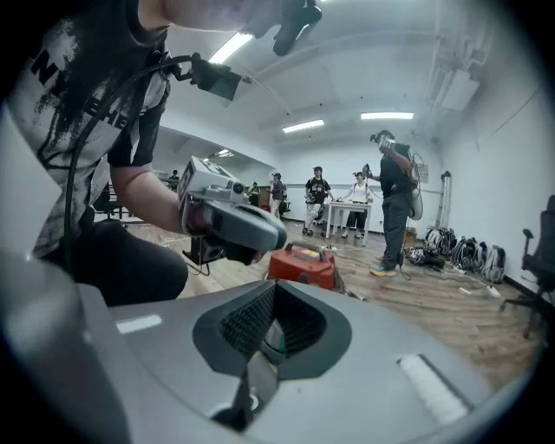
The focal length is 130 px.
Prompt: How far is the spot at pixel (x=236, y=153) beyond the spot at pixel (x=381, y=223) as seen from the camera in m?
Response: 0.57 meters.

